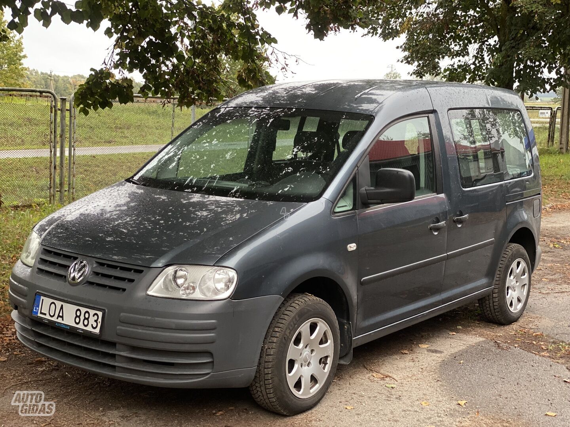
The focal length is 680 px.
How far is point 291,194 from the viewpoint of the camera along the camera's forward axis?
4.17 metres

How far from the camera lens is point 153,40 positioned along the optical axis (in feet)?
27.1

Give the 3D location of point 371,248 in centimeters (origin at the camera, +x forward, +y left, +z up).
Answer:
(432, -55, -22)

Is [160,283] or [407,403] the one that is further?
[407,403]

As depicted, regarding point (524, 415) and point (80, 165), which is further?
point (80, 165)

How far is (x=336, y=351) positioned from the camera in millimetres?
4129

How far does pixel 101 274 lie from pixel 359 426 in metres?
1.67

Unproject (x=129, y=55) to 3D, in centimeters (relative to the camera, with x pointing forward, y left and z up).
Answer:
(823, 190, 192)

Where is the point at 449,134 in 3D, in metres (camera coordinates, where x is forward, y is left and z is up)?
(5.16, -1.25, 0.60)

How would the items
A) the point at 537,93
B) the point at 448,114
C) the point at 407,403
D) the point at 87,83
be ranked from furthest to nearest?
the point at 537,93, the point at 87,83, the point at 448,114, the point at 407,403

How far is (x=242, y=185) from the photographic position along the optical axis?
441 cm

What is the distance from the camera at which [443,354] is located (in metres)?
5.11

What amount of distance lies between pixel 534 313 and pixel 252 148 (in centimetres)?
333

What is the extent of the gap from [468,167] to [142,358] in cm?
303

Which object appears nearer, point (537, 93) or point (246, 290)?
point (246, 290)

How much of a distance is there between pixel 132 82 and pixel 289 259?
5369 mm

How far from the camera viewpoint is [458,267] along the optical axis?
17.1 feet

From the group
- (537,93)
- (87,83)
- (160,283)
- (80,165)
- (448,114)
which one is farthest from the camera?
(537,93)

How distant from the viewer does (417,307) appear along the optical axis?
15.9ft

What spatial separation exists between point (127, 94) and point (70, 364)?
5242 mm

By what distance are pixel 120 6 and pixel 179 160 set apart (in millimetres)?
3742

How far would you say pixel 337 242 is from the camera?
4.05 meters

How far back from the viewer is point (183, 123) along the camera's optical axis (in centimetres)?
1354
